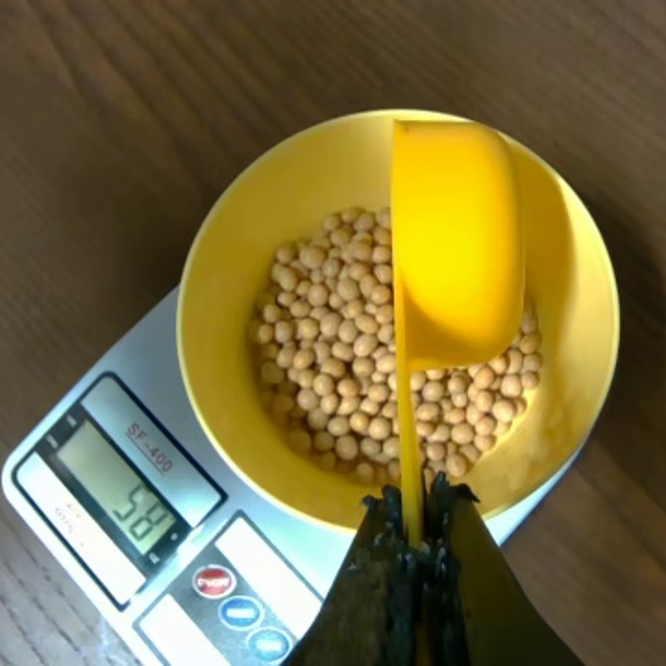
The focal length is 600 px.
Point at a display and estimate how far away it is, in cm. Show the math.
Position in the image: (143, 518)
Endpoints: (72, 435), (159, 537)
Size in pixels = √((159 − 72)² + (537 − 435)²) = 134 px
True size ≈ 5.0 cm
Distance = focal length × true size ÷ size in pixels = 600 × 5.0 ÷ 134 = 22.4 cm
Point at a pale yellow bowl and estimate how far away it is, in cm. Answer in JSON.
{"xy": [320, 174], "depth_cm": 18.9}
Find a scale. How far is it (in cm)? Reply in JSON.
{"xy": [200, 567], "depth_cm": 20.8}
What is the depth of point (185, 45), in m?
0.284
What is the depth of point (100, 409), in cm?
22.2
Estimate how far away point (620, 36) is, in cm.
27.7
